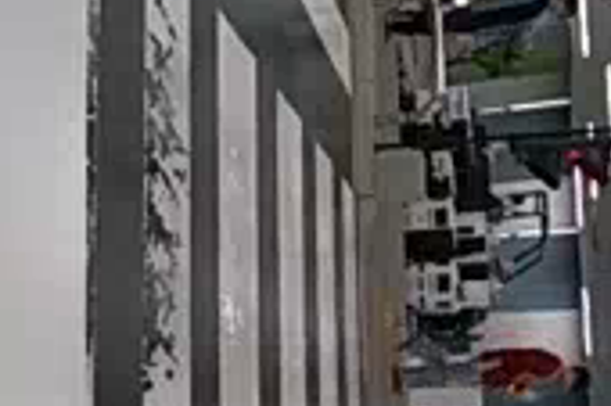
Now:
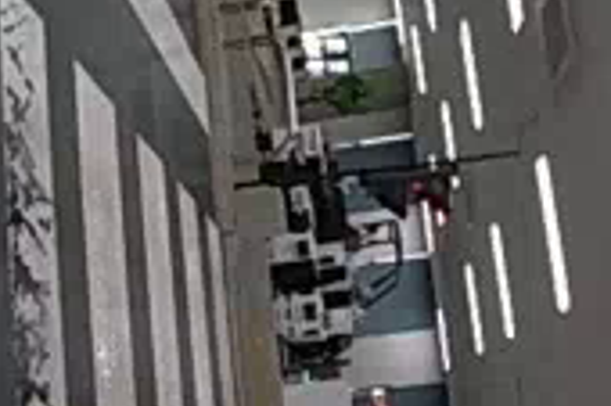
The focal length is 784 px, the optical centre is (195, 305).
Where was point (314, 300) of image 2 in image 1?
[449, 270]
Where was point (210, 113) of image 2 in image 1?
[353, 71]
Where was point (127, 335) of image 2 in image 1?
[255, 293]
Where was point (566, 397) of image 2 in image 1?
out of view
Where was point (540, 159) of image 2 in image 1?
out of view
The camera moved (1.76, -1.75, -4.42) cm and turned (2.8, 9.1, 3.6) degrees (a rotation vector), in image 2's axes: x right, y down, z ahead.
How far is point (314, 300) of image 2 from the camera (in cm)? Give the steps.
Match in image 1: (449, 270)
Lens distortion: small
Without the rotation = (449, 270) rotated by (-2.8, -9.1, -3.6) degrees = (316, 298)
Shift in x = 316 - 314 = 2 px, too small to triangulate
Depth by eye ≈ 936.0 cm
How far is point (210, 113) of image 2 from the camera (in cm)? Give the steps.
Match in image 1: (353, 71)
Lens distortion: small
Without the rotation = (353, 71) rotated by (-2.8, -9.1, -3.6) degrees = (212, 111)
Shift in x = 212 - 210 = 2 px, too small to triangulate
Depth by eye ≈ 683.7 cm
